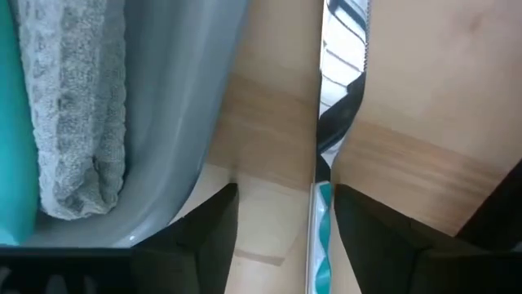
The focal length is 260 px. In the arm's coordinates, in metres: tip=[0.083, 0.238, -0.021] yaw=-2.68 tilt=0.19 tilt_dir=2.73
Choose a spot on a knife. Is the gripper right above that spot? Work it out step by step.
Knife: at (327, 203)
Where the gripper would land: (287, 193)
Error right in the image ~ 0.013 m
Error up in the image ~ 0.002 m
Image right, in the arm's axes = (cos(yaw), sin(yaw)) = (cos(-2.68), sin(-2.68)) = (-0.895, -0.445)
Image up, in the arm's axes = (-sin(yaw), cos(yaw)) = (0.445, -0.895)
Move = error right * image right + error up * image up = 0.013 * (-0.895, -0.445) + 0.002 * (0.445, -0.895) = (-0.011, -0.008) m
Goal = tip + move = (0.083, 0.238) + (-0.011, -0.008) = (0.072, 0.230) m
Length of the move = sqrt((-0.011)**2 + (-0.008)**2) = 0.014 m
Lined up (within 0.02 m)? 0.014 < 0.02, so yes
